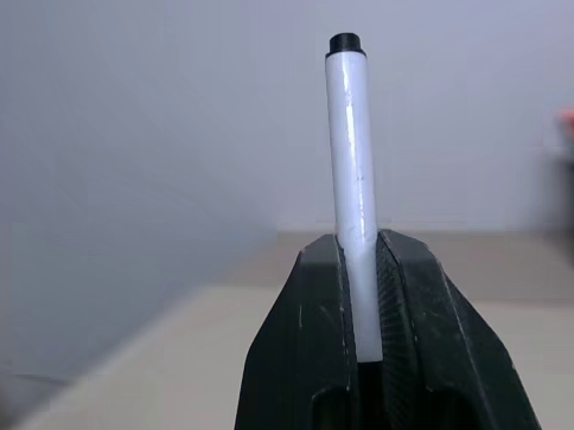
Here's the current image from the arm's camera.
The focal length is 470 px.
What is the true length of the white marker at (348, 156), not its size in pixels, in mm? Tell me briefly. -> It measures roughly 67 millimeters.
